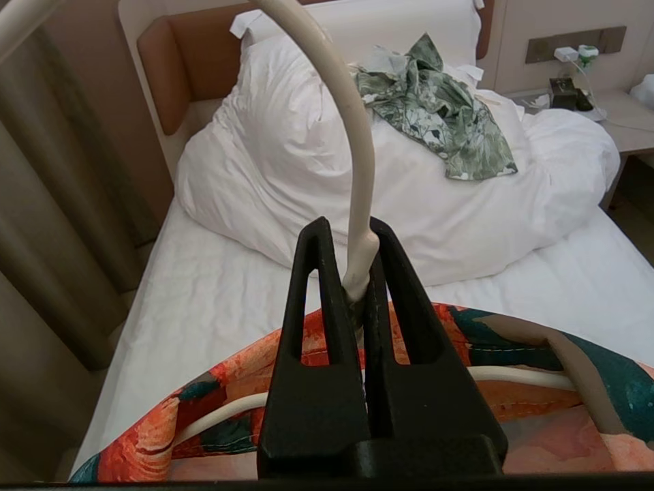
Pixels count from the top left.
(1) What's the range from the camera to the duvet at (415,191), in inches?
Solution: Depth: 36.5 in.
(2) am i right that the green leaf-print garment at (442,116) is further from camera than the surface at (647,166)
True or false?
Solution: false
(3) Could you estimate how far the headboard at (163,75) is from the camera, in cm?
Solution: About 141.0 cm.
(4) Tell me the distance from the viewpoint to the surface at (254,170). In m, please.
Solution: Depth: 1.076 m.
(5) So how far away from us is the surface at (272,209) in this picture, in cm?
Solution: Somewhere near 106.1 cm.
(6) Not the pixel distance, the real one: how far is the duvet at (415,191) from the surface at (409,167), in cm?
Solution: My estimate is 5.1 cm.
